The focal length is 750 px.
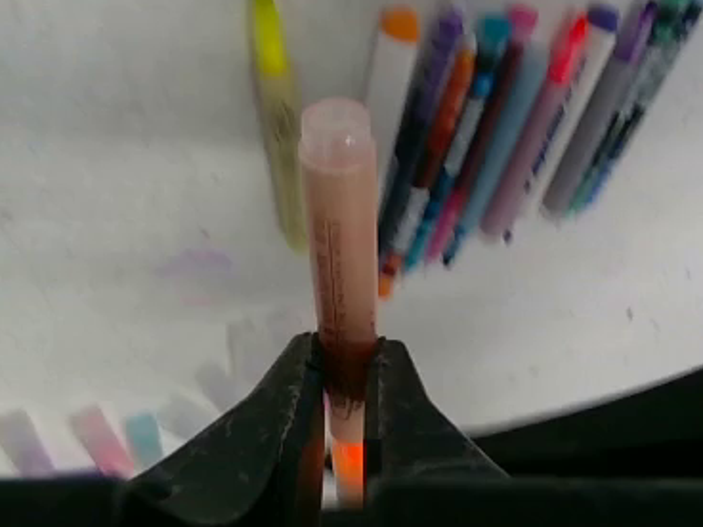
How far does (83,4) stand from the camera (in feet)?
0.640

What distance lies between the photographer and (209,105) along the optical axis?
231 millimetres

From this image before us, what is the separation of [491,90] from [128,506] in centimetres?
25.3

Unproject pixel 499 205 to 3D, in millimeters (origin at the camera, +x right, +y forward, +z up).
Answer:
(63, 319, 25)

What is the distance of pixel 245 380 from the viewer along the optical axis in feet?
1.085

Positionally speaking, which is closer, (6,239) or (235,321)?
(6,239)

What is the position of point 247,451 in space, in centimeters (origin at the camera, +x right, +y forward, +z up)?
(-1.2, 8.8, -2.2)

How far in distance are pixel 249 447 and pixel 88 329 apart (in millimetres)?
198

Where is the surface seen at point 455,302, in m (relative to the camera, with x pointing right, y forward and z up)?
(0.051, 0.367, -0.019)

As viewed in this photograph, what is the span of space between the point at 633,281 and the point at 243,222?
0.268 m

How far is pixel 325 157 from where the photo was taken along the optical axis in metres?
0.117

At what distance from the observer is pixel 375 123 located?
0.256 metres

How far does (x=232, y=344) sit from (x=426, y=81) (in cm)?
13.4

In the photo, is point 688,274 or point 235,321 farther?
point 688,274

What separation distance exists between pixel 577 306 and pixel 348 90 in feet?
0.776

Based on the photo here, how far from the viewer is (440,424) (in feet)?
0.319

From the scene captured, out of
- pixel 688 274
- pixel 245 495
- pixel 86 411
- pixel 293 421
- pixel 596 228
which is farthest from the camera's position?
pixel 688 274

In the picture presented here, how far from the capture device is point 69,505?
0.113 feet

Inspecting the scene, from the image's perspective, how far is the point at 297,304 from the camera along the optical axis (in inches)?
12.33

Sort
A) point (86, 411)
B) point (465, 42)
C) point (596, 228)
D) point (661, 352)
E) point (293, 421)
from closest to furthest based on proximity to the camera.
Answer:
point (293, 421) → point (465, 42) → point (86, 411) → point (596, 228) → point (661, 352)

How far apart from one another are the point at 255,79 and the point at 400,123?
57mm

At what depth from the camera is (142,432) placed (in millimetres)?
322

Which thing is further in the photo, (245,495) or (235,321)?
(235,321)
